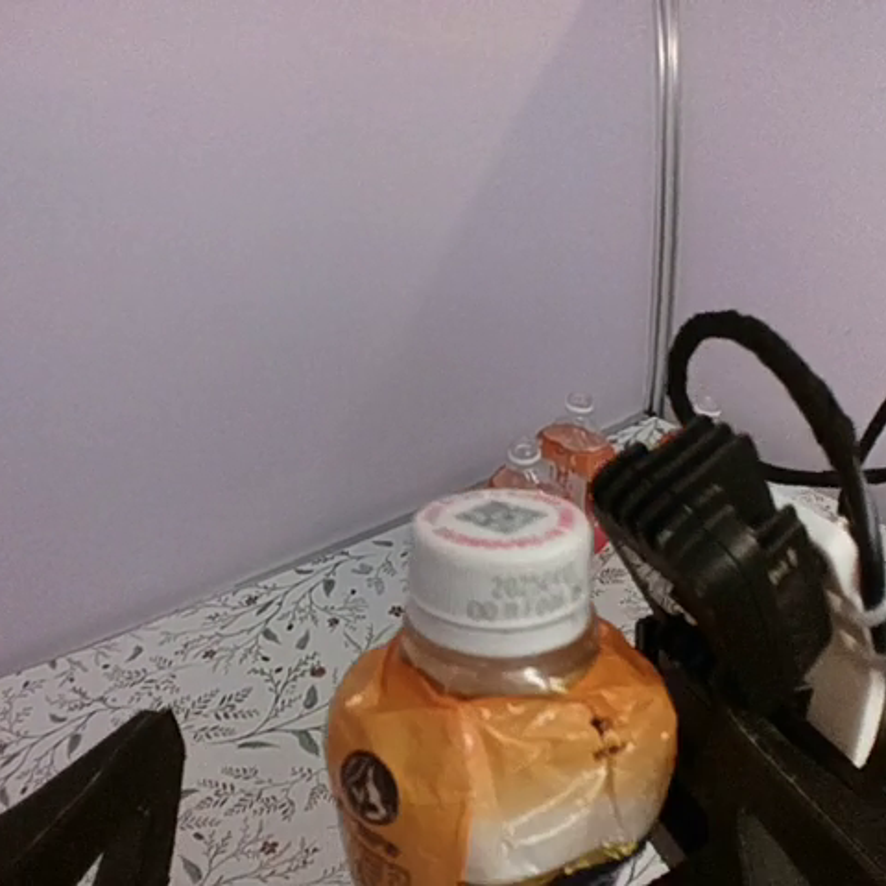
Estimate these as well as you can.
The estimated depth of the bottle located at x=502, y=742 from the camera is 8.8 cm.
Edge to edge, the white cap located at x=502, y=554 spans 2.7 cm.
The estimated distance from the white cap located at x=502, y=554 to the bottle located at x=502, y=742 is 3.0 cm.
